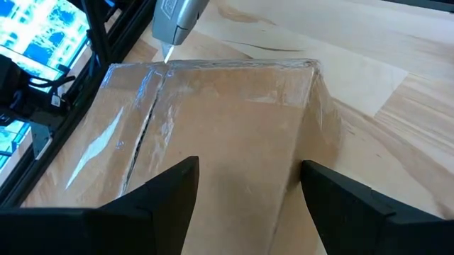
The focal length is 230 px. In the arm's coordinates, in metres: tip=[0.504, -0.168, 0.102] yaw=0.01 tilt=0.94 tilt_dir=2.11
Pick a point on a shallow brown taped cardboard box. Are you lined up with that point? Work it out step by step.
Shallow brown taped cardboard box: pixel (212, 134)
Going straight down, the gripper lands at: (255, 171)
Error right in the picture ≈ -0.024 m
Error up in the picture ≈ 0.024 m
Picture right, in the arm's axes = (cos(yaw), sin(yaw)) = (cos(0.01), sin(0.01)) = (1.000, 0.010)
Picture up, in the arm's axes = (-sin(yaw), cos(yaw)) = (-0.010, 1.000)
Move = error right × picture right + error up × picture up = -0.024 × (1.000, 0.010) + 0.024 × (-0.010, 1.000) = (-0.024, 0.024) m
New position = tip + move = (0.504, -0.168) + (-0.024, 0.024) = (0.480, -0.144) m
Length of the move = √((-0.024)² + 0.024²) = 0.034 m
Lined up (within 0.02 m)? 0.034 ≥ 0.02, so no
